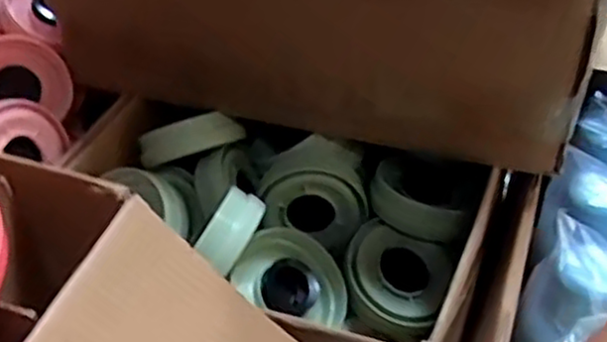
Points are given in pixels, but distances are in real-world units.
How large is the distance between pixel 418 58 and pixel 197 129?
11.79 inches

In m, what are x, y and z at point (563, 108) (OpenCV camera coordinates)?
(0.254, -0.061, 0.689)

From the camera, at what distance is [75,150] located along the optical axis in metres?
0.862

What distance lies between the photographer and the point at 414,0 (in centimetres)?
62.9

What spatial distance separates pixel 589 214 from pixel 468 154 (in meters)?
0.186

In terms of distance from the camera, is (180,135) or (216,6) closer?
(216,6)

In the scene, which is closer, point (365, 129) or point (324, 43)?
point (324, 43)

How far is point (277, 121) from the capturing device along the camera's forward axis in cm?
84.3

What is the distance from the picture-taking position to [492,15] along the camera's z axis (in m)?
0.619

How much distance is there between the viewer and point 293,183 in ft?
2.702

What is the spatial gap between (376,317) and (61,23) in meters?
0.510

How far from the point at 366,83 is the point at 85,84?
0.403 metres

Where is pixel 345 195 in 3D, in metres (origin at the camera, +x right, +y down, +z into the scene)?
(0.049, 0.028, 0.825)

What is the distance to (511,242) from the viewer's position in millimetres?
799

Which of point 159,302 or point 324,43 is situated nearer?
point 159,302

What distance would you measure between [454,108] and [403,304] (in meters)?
0.219

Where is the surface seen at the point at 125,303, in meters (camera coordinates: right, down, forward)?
(-0.122, 0.091, 0.507)

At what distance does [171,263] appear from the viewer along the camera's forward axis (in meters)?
0.545

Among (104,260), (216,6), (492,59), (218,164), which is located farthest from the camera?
(218,164)

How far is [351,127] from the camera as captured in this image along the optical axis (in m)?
0.794

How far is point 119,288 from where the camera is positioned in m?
0.508

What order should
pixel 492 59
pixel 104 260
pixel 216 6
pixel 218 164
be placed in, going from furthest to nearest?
pixel 218 164
pixel 216 6
pixel 492 59
pixel 104 260

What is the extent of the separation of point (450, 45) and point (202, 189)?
1.140 ft
